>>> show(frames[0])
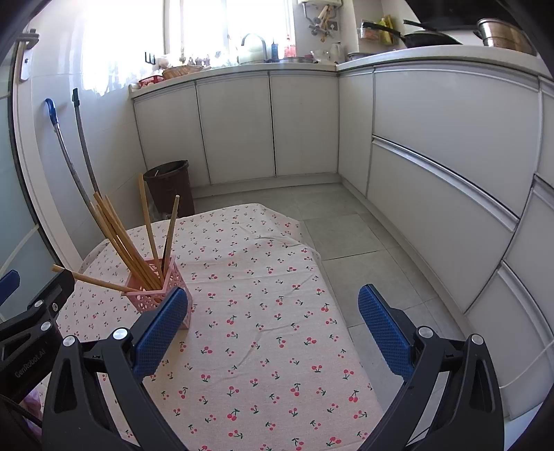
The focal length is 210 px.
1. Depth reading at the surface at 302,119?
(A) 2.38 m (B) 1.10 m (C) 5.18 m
B
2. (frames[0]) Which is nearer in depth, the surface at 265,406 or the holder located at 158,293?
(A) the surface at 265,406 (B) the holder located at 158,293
A
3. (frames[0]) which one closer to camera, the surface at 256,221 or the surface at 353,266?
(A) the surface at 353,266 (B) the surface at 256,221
B
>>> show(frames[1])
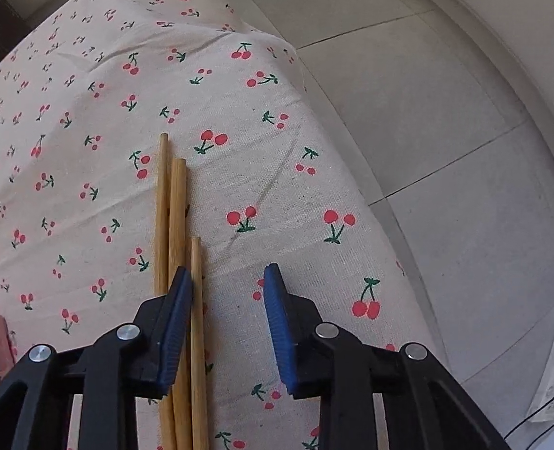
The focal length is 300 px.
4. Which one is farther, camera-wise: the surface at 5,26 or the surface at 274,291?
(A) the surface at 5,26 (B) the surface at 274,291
A
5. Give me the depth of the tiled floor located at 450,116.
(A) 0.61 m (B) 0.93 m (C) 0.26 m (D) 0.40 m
D
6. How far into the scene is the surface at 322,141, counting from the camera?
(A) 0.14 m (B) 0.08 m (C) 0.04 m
A
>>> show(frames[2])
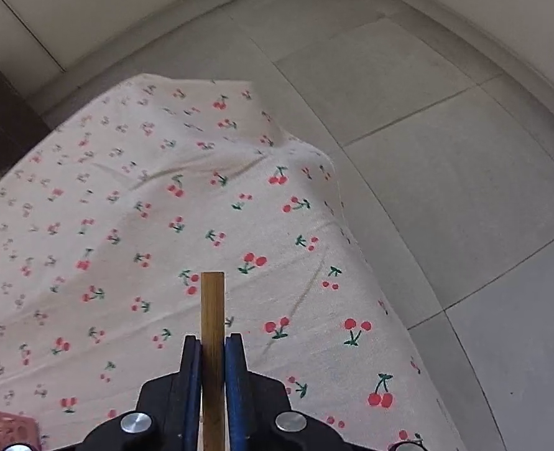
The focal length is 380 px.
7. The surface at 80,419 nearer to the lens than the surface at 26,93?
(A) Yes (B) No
A
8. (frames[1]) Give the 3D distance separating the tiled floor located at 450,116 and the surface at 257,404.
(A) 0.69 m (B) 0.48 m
B
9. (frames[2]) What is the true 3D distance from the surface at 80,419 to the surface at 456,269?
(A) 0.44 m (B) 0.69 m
A
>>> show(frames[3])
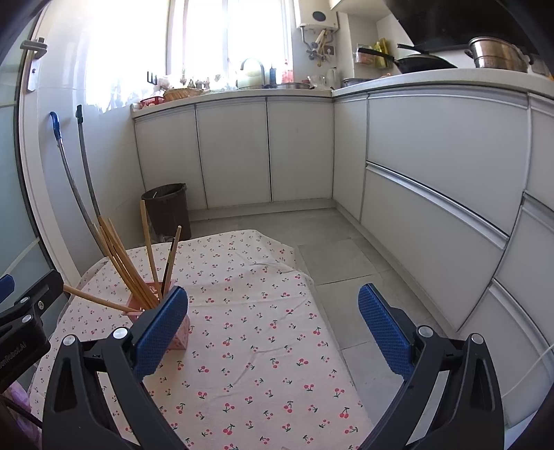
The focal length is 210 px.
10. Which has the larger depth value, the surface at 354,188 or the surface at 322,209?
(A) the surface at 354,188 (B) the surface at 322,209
B
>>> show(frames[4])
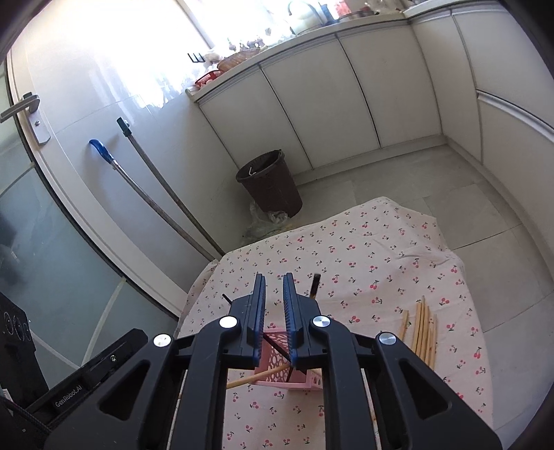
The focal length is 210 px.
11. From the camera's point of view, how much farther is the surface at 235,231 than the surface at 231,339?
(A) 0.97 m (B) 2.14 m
A
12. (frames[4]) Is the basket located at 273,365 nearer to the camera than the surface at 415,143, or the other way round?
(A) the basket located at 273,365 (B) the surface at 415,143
A
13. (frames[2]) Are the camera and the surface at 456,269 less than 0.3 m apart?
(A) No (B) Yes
A
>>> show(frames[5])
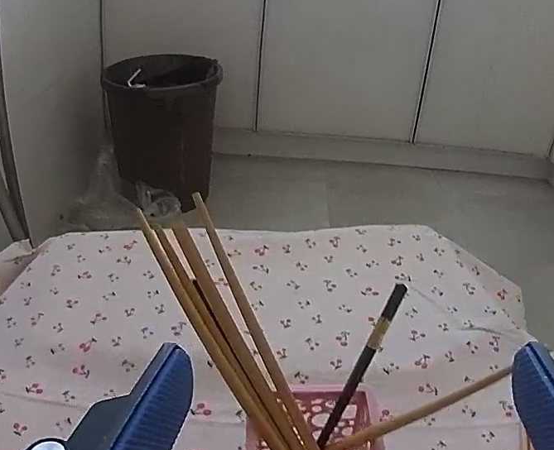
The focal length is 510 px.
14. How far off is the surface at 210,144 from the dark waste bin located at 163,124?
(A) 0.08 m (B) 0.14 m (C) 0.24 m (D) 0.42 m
B
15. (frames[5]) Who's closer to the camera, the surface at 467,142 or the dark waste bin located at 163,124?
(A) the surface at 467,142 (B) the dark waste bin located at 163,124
B
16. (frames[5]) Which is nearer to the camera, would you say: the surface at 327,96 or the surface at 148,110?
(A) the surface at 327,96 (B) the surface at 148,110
B
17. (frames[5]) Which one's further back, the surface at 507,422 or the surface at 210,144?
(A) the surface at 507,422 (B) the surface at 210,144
B
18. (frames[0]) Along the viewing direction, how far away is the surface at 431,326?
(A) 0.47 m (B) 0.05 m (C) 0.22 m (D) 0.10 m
A
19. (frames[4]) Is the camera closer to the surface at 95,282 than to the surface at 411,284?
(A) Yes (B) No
B
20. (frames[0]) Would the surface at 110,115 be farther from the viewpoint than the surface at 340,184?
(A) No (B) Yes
A
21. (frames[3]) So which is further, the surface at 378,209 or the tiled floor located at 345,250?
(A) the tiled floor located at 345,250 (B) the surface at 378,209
A
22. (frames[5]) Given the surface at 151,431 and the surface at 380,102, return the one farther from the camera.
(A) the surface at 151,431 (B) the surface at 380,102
B
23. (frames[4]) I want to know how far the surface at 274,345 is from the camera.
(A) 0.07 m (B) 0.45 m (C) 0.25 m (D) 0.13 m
C
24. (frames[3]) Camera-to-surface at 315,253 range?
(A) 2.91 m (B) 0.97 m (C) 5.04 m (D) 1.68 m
B
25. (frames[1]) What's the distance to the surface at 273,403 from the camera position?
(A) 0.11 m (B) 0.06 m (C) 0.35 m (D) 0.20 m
A
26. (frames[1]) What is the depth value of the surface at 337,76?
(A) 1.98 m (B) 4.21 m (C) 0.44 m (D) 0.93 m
C
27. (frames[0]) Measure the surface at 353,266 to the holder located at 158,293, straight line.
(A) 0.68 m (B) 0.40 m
A
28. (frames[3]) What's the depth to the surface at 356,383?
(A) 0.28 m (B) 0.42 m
B
